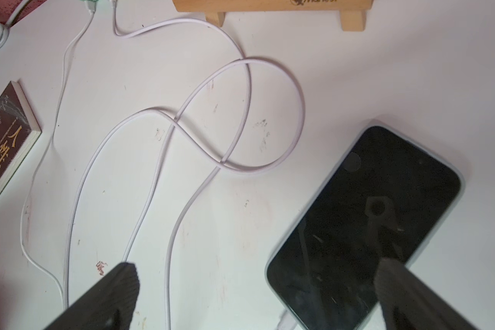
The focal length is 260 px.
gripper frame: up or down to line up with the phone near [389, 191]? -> down
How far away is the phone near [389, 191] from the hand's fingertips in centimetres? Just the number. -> 13.5
